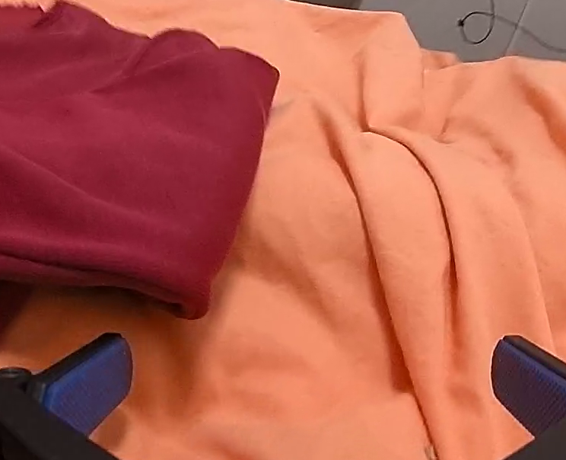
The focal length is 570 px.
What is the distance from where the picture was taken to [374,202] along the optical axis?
24.0 cm

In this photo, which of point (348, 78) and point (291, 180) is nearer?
point (291, 180)

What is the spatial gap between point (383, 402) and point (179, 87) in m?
0.159

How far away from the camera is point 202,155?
0.692 feet

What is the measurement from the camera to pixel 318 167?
257 mm

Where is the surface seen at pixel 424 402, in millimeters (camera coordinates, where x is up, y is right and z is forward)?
(-62, 50, 193)

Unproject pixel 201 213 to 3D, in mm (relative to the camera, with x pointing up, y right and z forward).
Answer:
(5, -28, 191)

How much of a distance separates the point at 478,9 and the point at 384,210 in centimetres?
150.1

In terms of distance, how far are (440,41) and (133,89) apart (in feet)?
4.886

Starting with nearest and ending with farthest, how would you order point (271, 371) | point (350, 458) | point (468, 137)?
point (350, 458) → point (271, 371) → point (468, 137)

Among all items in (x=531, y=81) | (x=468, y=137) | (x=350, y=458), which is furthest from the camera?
(x=531, y=81)

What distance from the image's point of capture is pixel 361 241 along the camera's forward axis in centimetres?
23.5

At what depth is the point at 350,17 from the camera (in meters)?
0.488

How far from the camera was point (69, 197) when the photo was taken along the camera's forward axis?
173 millimetres

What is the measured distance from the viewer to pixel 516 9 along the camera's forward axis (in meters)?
1.480

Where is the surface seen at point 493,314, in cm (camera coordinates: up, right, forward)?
(-3.5, 8.4, 21.6)

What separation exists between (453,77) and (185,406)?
1.412 ft

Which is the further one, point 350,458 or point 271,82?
point 271,82

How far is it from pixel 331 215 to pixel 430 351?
7.1 centimetres

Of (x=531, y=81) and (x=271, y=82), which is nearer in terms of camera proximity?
(x=271, y=82)

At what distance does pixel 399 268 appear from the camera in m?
0.223

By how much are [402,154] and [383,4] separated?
1.416m

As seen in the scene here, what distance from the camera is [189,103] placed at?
0.239 m
